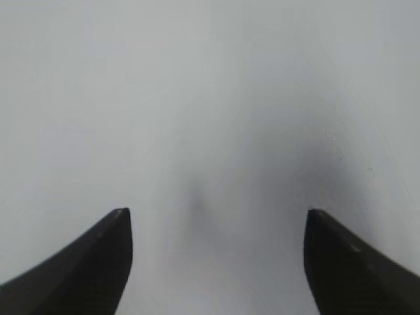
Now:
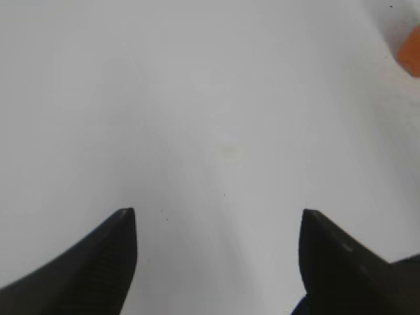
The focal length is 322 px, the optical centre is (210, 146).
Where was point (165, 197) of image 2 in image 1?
out of view
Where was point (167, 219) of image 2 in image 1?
out of view
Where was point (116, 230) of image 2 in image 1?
on the gripper
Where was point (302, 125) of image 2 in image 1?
out of view
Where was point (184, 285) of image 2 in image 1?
out of view
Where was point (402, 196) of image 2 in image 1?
out of view
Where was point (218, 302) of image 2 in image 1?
out of view
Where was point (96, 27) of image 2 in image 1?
[76, 104]
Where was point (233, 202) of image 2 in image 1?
out of view
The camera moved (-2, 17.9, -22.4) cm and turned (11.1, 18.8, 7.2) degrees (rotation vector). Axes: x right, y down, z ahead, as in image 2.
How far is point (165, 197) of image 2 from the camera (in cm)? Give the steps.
Same point in image 1: out of view, so can't triangulate
Depth ≈ 32.9 cm
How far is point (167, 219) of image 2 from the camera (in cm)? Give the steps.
Same point in image 1: out of view, so can't triangulate
Depth ≈ 32.1 cm
